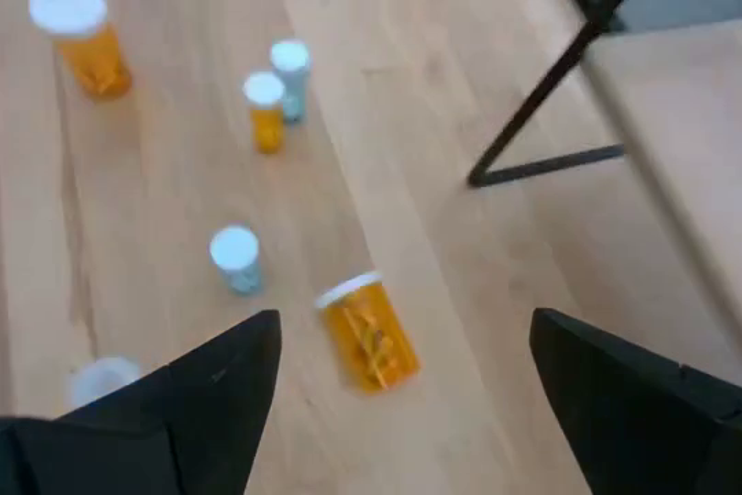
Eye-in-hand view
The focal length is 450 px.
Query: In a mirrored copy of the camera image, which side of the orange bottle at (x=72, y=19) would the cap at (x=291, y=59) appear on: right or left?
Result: left
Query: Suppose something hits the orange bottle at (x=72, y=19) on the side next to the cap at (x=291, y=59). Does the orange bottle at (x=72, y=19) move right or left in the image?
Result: left
